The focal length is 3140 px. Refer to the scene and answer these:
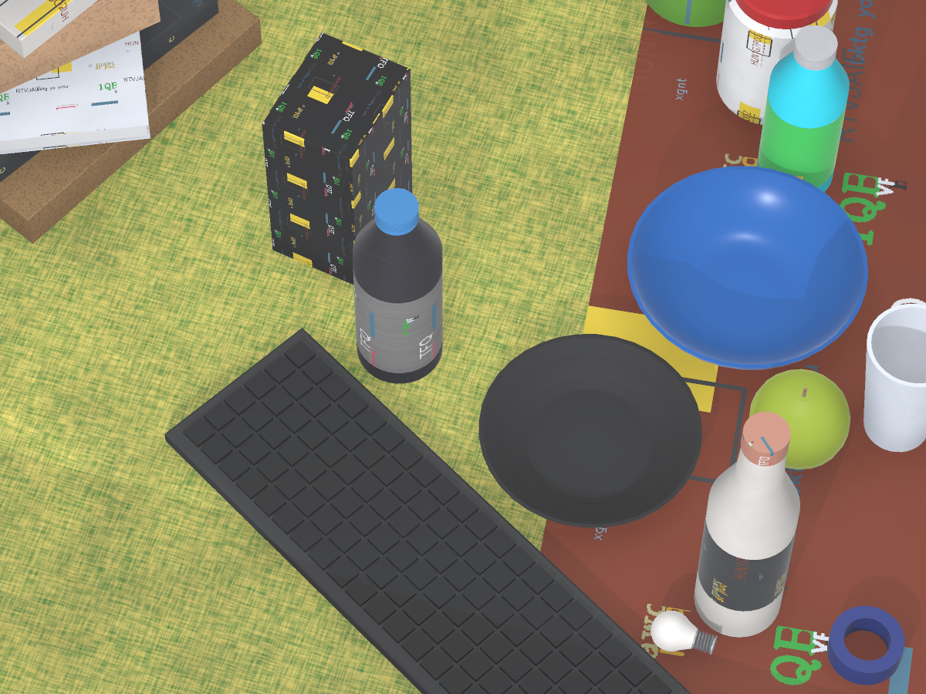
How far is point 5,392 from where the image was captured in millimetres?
2254

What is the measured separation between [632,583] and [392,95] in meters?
0.379

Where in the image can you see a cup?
[897, 379]

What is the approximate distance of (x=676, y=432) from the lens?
222.4 centimetres

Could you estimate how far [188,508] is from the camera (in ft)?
7.238

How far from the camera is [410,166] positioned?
2.303 metres

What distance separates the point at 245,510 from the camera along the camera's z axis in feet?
7.185

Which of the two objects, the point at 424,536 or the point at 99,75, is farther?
the point at 99,75

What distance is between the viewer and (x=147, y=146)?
2.367 m

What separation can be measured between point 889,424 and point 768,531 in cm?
20.3

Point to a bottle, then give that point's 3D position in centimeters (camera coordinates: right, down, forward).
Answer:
(806, 109), at (24.5, -17.0, 224.6)

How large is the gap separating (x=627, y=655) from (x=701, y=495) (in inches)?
5.72

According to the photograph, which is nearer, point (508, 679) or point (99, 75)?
point (508, 679)

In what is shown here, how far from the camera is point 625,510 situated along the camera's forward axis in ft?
7.179

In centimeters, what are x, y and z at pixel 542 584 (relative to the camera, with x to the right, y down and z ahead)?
(5.4, 16.3, 215.7)

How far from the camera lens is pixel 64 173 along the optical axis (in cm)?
231.4

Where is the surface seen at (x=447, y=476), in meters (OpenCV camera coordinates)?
(-0.011, 0.091, 2.204)

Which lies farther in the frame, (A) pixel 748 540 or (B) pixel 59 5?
(B) pixel 59 5

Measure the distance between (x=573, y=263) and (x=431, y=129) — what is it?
15.9cm
